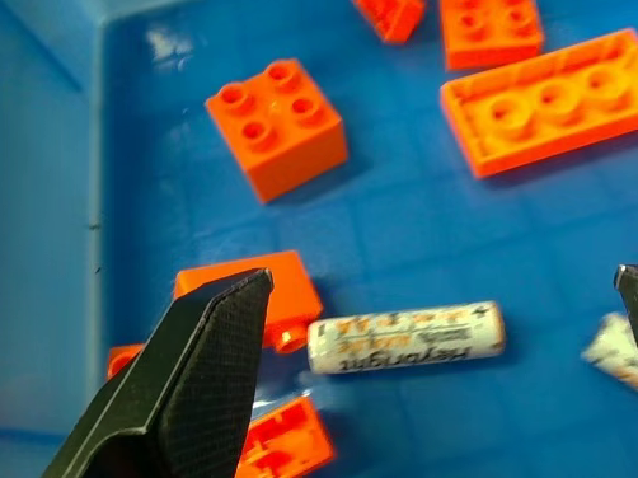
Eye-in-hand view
Whats the length of the batteries
Answer in cm. A rough figure will do.
=> 5 centimetres
What is the depth value of the batteries (cm)? A rough figure will do.
=> 13 centimetres
Would the batteries go between two walls 3 centimetres apart?
=> Yep
